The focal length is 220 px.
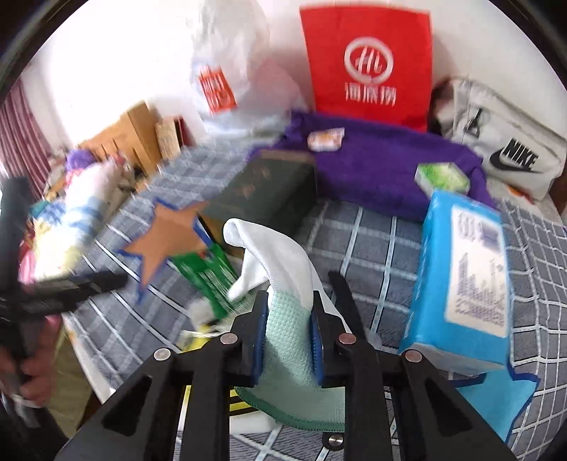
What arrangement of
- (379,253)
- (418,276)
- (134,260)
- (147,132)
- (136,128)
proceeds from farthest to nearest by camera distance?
(147,132), (136,128), (134,260), (379,253), (418,276)

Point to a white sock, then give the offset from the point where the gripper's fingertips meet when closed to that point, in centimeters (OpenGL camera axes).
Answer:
[280, 259], offset (-0.5, 2.7, 1.0)

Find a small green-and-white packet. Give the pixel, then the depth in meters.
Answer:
(443, 178), 0.231 meters

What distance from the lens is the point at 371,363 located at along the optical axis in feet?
0.203

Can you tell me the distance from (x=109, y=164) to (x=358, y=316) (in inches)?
44.89

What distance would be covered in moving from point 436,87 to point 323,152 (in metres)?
0.301

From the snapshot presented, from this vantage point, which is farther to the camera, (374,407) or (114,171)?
(114,171)

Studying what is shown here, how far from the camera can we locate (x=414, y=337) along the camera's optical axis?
11.2cm

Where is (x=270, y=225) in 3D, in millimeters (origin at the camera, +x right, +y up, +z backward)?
(-15, 14, -189)

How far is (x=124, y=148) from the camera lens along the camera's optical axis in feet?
2.668

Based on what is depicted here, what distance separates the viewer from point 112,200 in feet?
2.532

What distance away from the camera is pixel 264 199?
0.194 metres

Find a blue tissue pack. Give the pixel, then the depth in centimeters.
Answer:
(461, 276), 12.2 centimeters

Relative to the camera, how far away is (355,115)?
1.164 ft

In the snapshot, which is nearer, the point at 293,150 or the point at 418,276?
the point at 418,276

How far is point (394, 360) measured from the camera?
0.067 m

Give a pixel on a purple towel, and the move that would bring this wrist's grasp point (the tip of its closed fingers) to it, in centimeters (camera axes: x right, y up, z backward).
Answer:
(382, 169), offset (13.9, 14.3, -16.2)

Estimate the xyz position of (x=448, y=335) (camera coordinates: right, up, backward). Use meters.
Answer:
(0.102, -0.059, -0.101)

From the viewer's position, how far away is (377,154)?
0.320 metres

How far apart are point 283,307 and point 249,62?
1.258ft

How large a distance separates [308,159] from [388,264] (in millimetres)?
141
